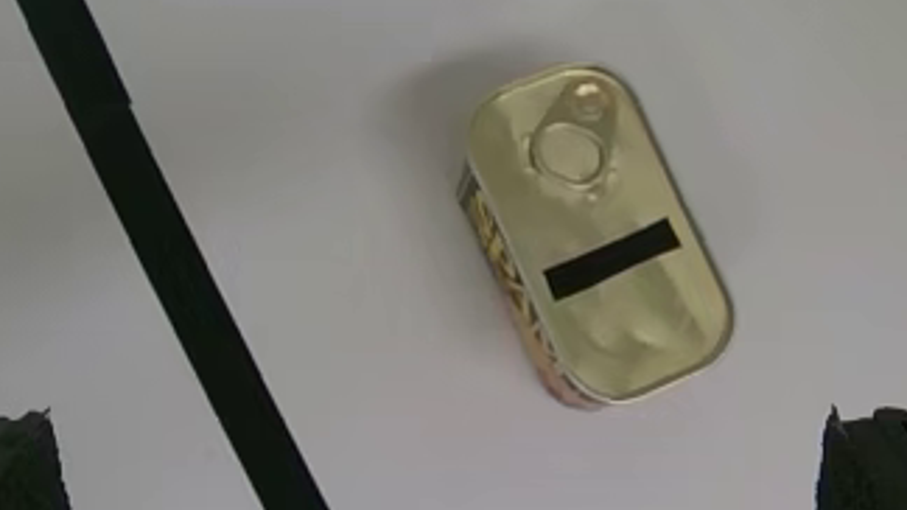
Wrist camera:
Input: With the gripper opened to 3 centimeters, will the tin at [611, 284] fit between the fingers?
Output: no
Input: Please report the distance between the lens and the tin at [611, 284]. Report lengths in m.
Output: 0.326
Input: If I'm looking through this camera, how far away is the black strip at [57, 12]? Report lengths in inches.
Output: 14.0
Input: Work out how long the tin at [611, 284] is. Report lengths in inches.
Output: 3.9
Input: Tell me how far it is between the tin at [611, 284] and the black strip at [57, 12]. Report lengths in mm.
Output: 202
